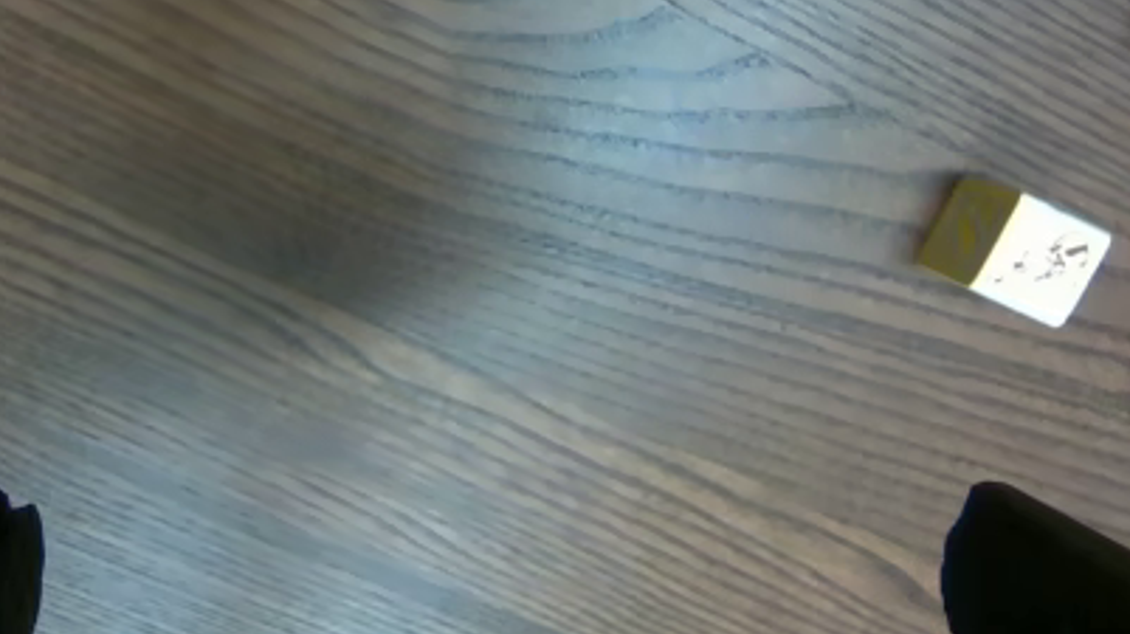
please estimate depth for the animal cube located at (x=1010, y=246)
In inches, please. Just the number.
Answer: 9.9
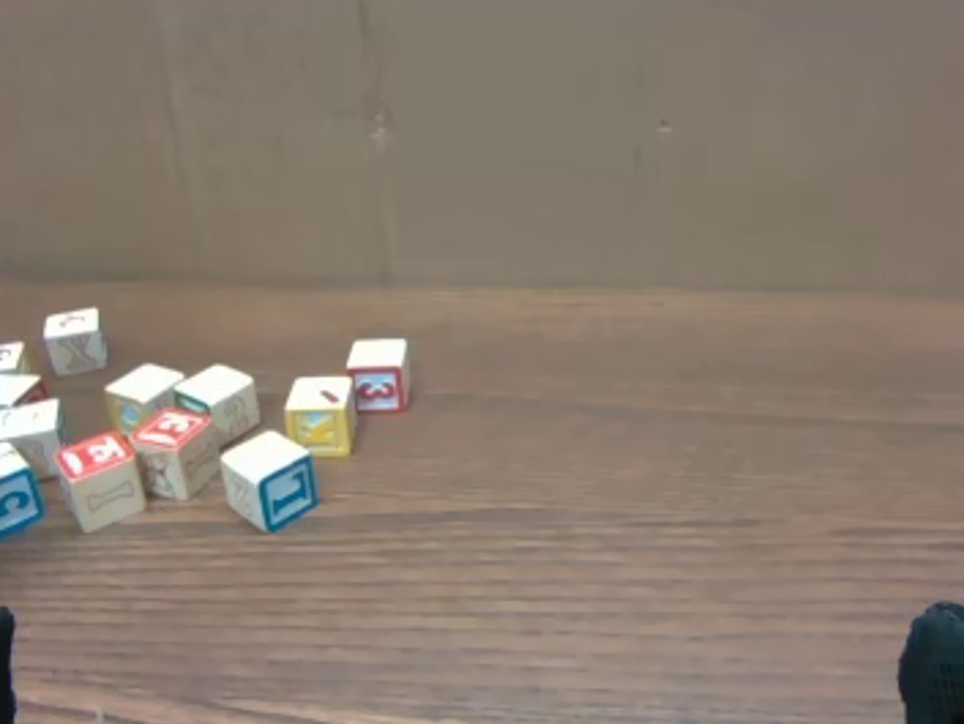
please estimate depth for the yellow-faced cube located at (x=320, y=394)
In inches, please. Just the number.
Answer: 17.7
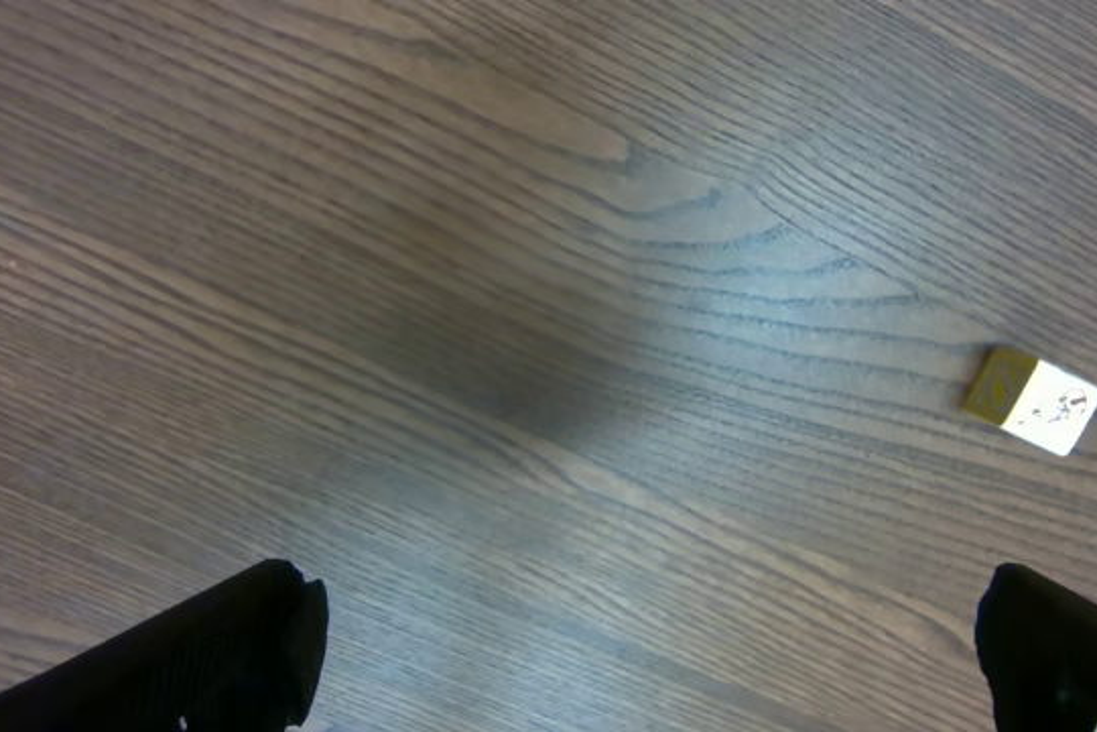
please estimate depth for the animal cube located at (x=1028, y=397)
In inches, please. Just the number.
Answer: 9.9
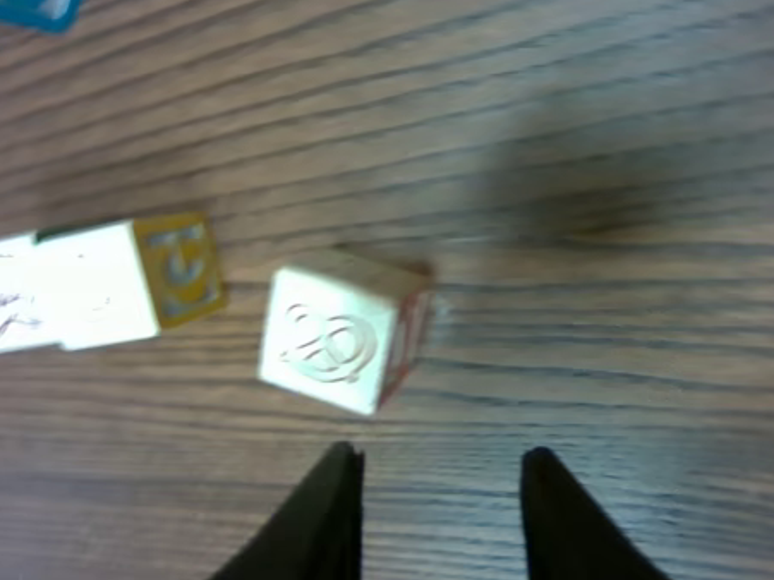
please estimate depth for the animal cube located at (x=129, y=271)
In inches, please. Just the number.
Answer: 5.4
